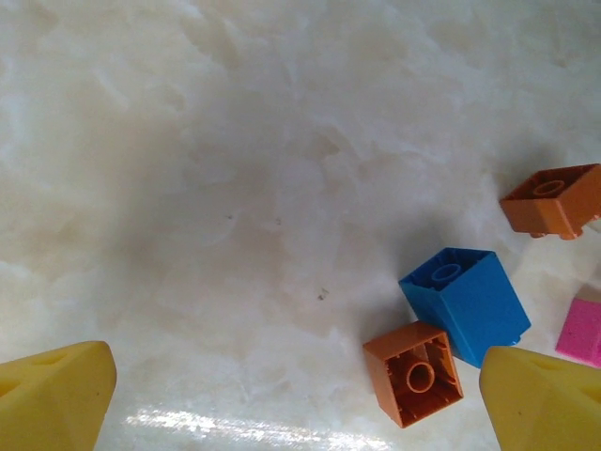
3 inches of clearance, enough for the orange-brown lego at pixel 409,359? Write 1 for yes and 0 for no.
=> 1
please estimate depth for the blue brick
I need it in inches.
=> Roughly 6 inches from the viewpoint.
